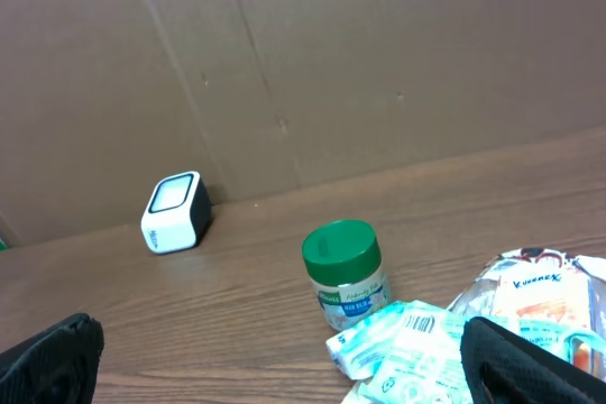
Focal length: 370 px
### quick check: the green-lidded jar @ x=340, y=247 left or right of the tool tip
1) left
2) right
2)

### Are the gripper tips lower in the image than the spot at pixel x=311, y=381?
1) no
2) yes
1)

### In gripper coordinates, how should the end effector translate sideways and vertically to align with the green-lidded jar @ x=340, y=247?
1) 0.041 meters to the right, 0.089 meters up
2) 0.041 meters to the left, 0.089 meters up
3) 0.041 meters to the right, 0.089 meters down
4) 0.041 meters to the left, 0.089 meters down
3)

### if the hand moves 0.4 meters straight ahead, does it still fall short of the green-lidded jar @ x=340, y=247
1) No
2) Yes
1)

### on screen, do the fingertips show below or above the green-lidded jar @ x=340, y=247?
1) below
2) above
1)

